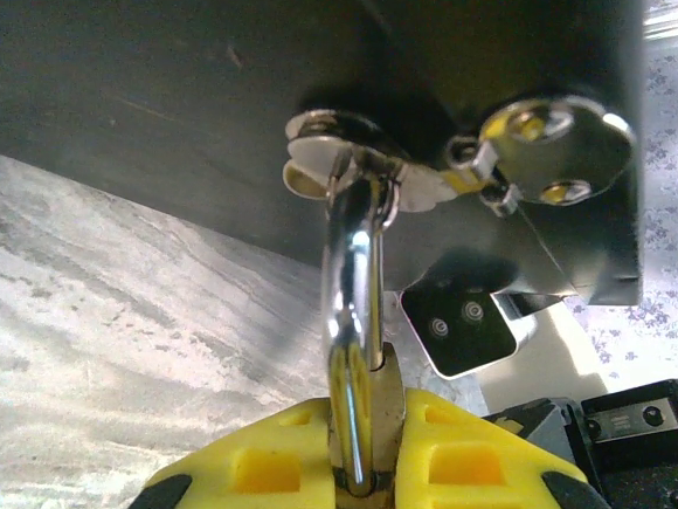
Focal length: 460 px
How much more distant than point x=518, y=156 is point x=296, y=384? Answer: I'd say 83 millimetres.
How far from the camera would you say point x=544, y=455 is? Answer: Around 67 millimetres.
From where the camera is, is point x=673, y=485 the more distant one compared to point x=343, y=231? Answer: Yes
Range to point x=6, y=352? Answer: I'd say 78 millimetres.
